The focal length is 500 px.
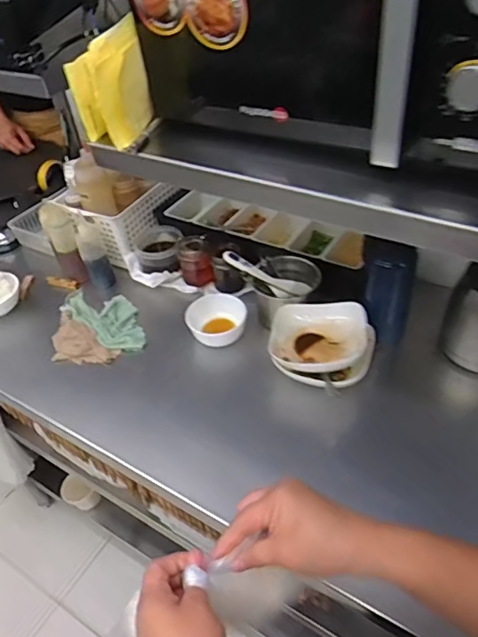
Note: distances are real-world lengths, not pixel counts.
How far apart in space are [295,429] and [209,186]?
42.8 centimetres

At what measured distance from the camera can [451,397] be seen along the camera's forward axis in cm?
82.3

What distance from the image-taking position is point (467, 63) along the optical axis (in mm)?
417

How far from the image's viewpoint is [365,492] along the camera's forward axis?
75.7cm

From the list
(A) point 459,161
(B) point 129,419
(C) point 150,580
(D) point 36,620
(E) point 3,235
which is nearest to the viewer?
(C) point 150,580

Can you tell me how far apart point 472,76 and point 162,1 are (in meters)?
0.347

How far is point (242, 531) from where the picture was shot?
419 mm

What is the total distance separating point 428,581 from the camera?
0.377 metres

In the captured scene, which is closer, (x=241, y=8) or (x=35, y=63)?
(x=241, y=8)

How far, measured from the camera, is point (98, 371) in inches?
35.02

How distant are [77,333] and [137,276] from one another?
0.583 ft

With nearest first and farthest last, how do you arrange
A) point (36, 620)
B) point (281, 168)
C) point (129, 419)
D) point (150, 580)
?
point (150, 580), point (281, 168), point (129, 419), point (36, 620)

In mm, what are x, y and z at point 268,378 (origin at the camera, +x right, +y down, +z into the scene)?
(52, 105, 869)

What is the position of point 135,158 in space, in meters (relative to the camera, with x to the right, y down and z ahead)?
(-0.131, -0.202, 0.631)

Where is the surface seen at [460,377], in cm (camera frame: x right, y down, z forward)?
(35.5, 9.5, 80.3)

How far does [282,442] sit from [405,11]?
60.7 cm

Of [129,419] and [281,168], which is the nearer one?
[281,168]

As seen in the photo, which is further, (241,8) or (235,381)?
(235,381)

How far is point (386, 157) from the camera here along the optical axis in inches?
19.42

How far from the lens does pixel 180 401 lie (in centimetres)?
84.4

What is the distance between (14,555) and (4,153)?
125.0 cm

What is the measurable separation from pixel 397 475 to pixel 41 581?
1.230 m

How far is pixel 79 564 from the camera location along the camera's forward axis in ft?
4.892
